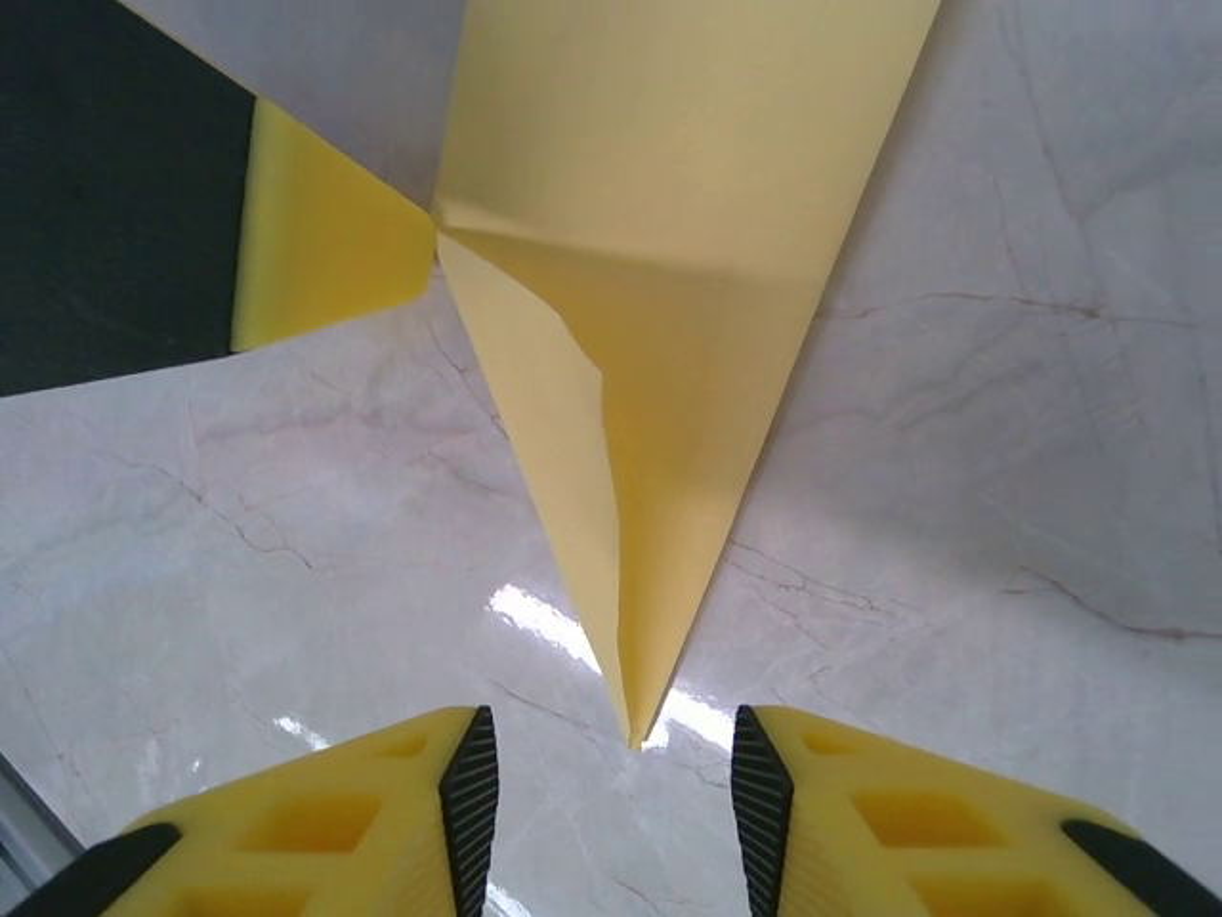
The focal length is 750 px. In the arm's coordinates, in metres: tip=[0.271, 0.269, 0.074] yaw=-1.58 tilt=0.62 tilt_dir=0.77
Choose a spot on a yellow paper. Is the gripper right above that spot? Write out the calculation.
Yellow paper: pixel (655, 167)
Going straight down, the gripper lands at: (761, 623)
Offset right in the picture ≈ -0.021 m
Offset up in the picture ≈ 0.095 m
Picture right, in the arm's axes = (cos(yaw), sin(yaw)) = (cos(-1.58), sin(-1.58)) = (-0.009, -1.000)
Picture up, in the arm's axes = (-sin(yaw), cos(yaw)) = (1.000, -0.009)
Move = offset right × picture right + offset up × picture up = -0.021 × (-0.009, -1.000) + 0.095 × (1.000, -0.009) = (0.095, 0.020) m
Goal = tip + move = (0.271, 0.269) + (0.095, 0.020) = (0.366, 0.289) m
Distance to move = √(0.095² + 0.020²) = 0.097 m
Lined up (within 0.02 m)? 0.097 ≥ 0.02, so no
